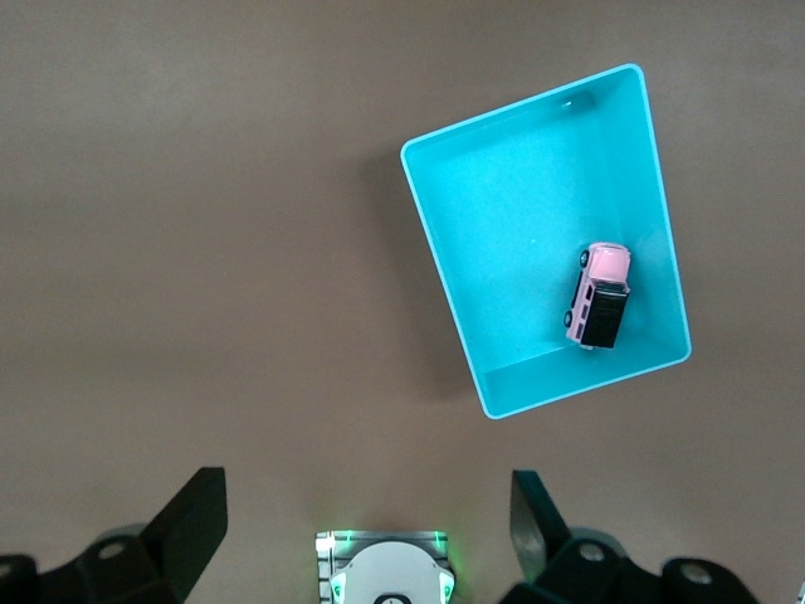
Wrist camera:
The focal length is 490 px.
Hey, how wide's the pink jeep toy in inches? 2.2
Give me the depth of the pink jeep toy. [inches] 22.5
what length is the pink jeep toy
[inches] 5.0
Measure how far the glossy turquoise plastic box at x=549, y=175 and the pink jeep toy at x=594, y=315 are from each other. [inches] 6.8
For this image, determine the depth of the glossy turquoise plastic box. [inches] 22.8
